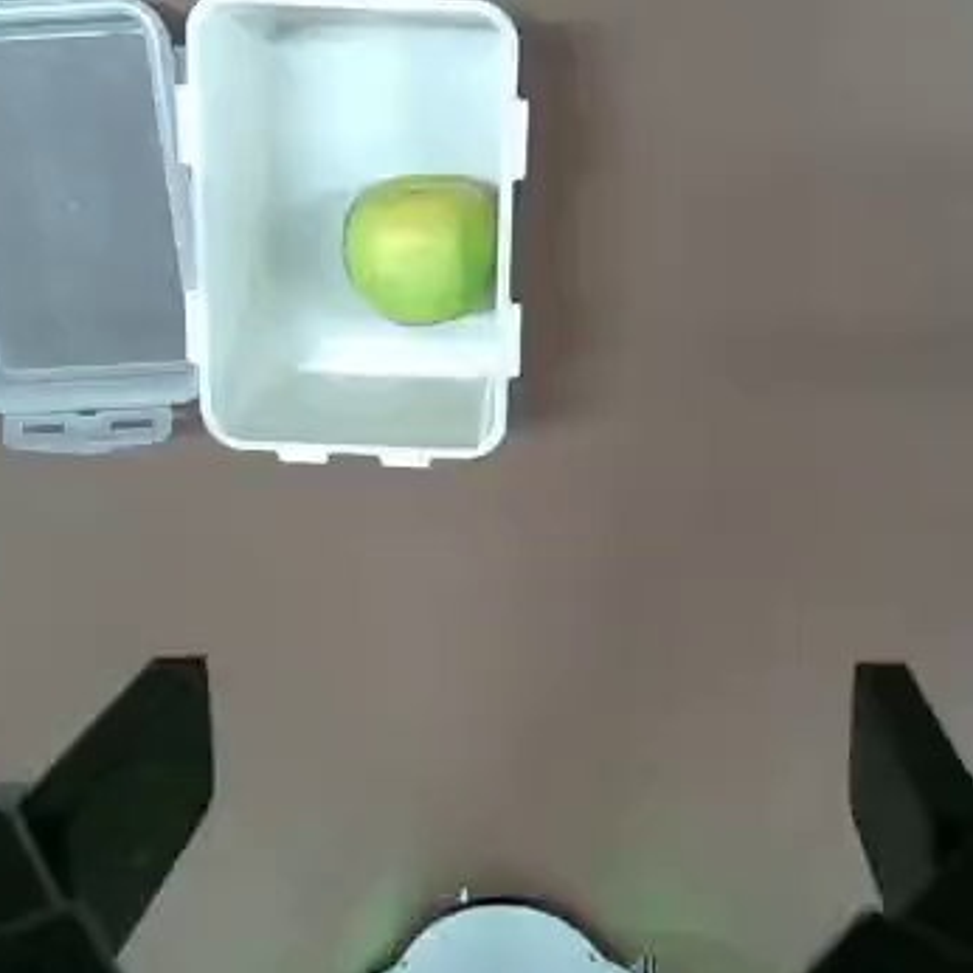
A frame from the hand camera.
Determine the axial distance between the fingertips and the green apple. I need it in mm. A rough figure will do. Use a full sentence. Measured along the approach axis, the fingertips are short of the green apple by 361mm.
Calculate the gripper-frame translation, excluding approach, that aligns the gripper with the green apple. I need it in mm. A rough figure will do. Use a full sentence. Aligning the claw with the green apple in the tool frame takes 80mm to the left and 39mm up.
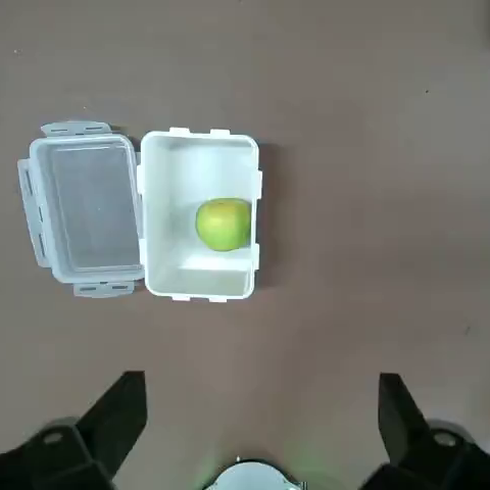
Determine the axial distance between the fingertips and the small round yellow-green apple. I need it in mm. A rough figure will do. Use a full sentence. Measured along the approach axis, the fingertips are short of the small round yellow-green apple by 370mm.
Calculate the gripper-frame translation, excluding approach, that aligns the gripper with the small round yellow-green apple. I need it in mm. A rough figure will do. Use a full sentence. Aligning the claw with the small round yellow-green apple in the tool frame takes 77mm to the left and 39mm up.
